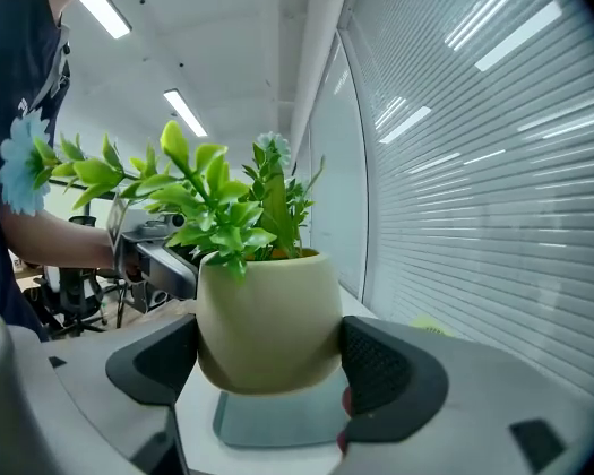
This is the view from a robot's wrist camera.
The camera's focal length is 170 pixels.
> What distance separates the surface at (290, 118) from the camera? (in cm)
approx. 290.0 cm
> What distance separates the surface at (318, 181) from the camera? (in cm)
approx. 151.4 cm
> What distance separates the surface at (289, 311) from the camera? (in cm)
approx. 6.3 cm
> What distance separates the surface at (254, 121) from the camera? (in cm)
approx. 291.5 cm
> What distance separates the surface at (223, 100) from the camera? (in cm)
approx. 216.4 cm
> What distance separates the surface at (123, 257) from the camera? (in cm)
approx. 12.3 cm
